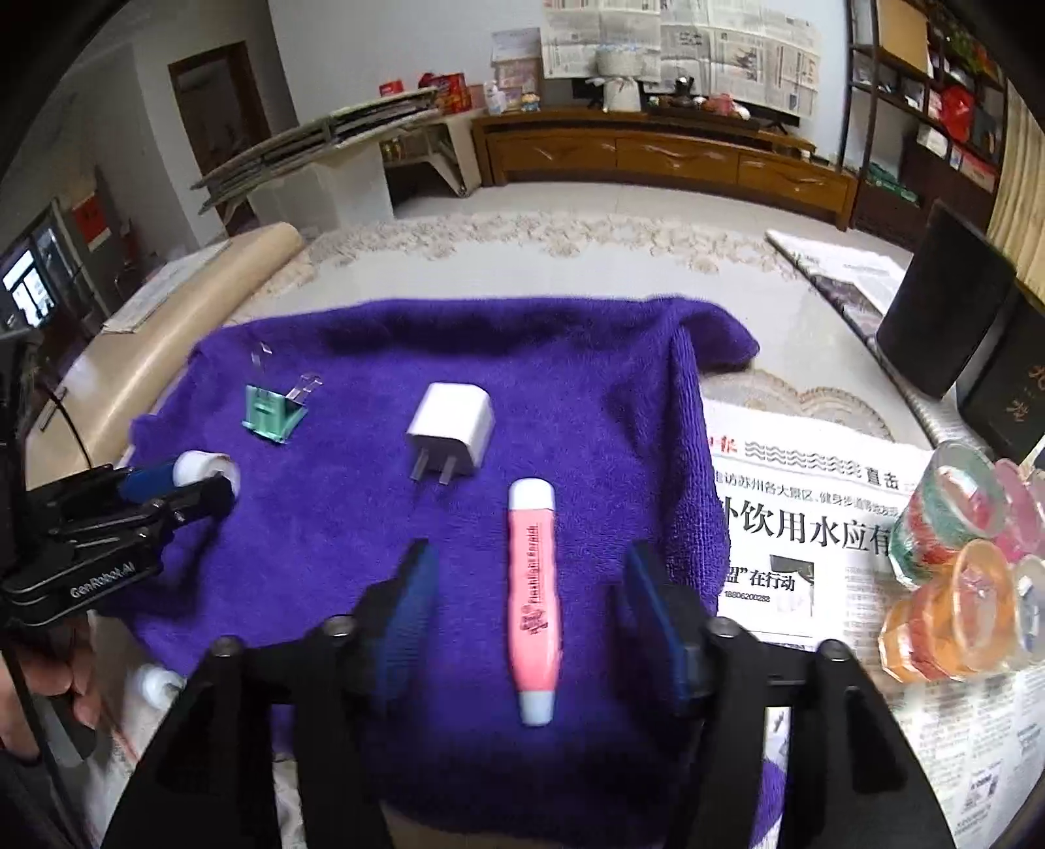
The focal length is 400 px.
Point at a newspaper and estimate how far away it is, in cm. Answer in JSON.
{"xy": [814, 496], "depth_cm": 14.8}
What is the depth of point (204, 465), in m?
0.158
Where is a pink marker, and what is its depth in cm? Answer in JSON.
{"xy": [535, 646], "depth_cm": 11.4}
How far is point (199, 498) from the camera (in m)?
0.143
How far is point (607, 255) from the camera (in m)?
0.288
